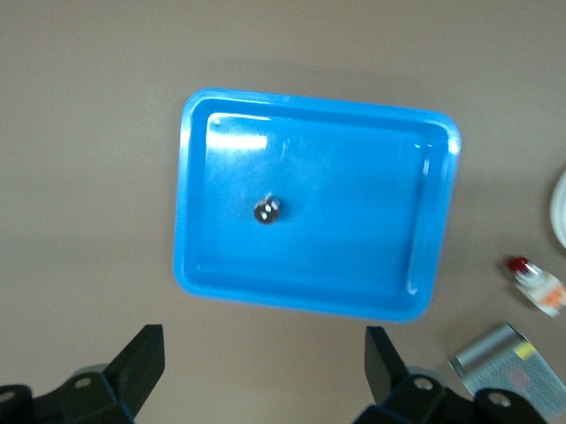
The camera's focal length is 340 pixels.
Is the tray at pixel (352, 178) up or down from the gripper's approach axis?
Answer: up
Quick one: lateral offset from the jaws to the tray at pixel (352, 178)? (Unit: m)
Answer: 0.096 m right
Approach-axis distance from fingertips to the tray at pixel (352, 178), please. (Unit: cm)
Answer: 28.8 cm
